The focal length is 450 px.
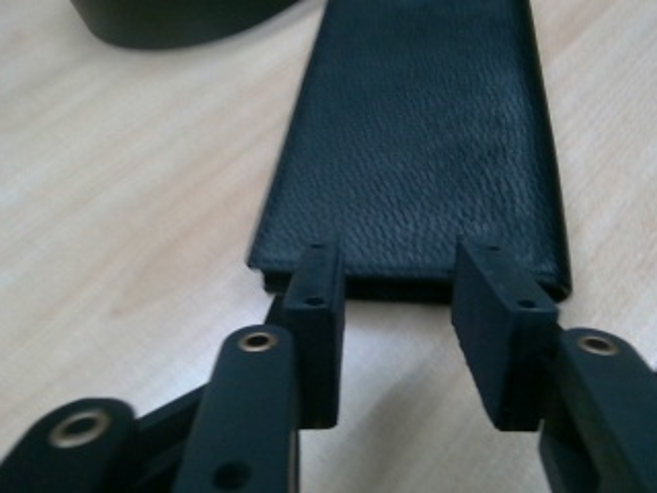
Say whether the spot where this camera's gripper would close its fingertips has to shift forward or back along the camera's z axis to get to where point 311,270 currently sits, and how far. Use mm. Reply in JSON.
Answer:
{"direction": "back", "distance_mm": 26}

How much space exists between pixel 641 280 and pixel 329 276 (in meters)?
0.108

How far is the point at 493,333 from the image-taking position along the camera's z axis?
76 millimetres

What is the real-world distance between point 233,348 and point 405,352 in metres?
0.076

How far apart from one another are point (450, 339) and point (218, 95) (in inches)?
6.29

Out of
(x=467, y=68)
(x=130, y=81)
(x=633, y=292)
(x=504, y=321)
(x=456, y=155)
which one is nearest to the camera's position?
(x=504, y=321)

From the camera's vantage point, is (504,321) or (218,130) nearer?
(504,321)

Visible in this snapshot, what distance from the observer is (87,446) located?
53mm

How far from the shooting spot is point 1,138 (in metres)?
0.225

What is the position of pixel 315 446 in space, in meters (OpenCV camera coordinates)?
(-0.003, 0.055, 0.122)

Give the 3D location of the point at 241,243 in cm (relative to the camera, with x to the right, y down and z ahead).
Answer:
(-3.2, -0.1, 16.6)

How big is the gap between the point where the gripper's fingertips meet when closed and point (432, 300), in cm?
3.2

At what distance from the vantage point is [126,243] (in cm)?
17.5

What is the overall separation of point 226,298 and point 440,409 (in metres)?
0.078

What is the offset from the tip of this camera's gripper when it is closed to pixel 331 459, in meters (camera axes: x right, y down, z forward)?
(-0.016, 0.050, 0.007)

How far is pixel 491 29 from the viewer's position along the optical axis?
0.193m

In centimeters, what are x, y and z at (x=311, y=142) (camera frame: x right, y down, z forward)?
(-0.6, -4.0, 17.2)

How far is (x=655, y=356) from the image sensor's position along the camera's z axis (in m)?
0.119

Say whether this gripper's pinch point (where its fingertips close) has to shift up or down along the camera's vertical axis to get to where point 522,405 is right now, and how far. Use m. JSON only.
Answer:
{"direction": "down", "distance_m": 0.019}

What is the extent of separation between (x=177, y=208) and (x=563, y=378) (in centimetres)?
15.4

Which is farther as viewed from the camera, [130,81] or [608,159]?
[130,81]

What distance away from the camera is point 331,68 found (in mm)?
196

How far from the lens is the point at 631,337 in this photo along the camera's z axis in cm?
12.3

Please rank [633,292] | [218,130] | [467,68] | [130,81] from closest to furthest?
[633,292] → [467,68] → [218,130] → [130,81]

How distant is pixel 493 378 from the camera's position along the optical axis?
0.076m

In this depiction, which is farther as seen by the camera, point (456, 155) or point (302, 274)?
point (456, 155)

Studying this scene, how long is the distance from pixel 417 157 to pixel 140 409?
0.122 m
